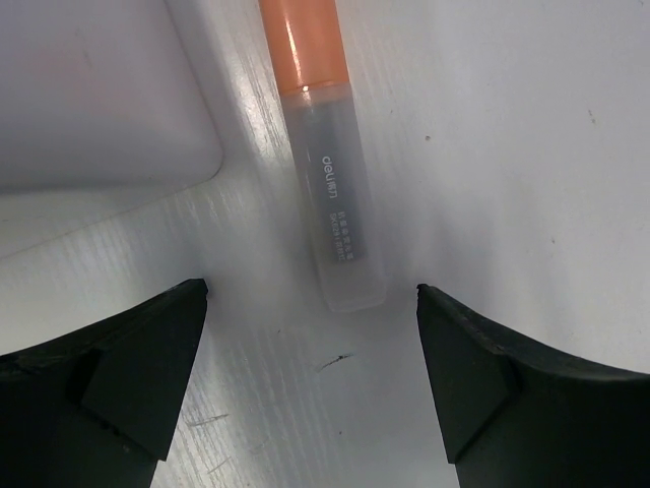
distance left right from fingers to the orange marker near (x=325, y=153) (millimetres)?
Right by 6 mm
